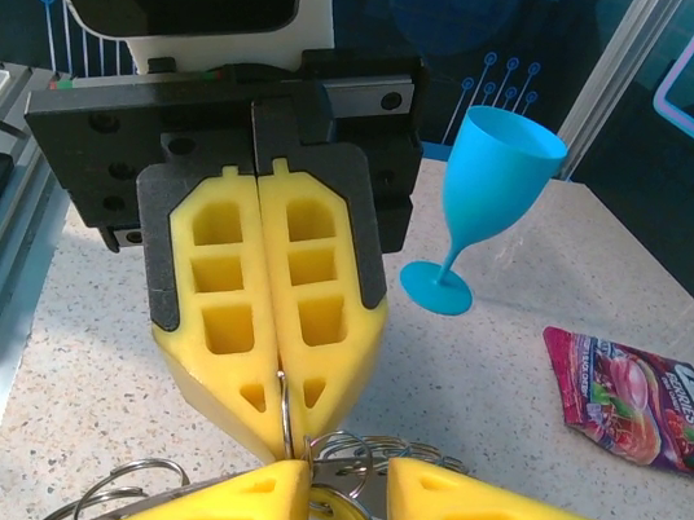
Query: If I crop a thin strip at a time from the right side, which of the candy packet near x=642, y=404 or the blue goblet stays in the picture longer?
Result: the blue goblet
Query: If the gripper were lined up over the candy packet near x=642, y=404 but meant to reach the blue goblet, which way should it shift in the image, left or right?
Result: left
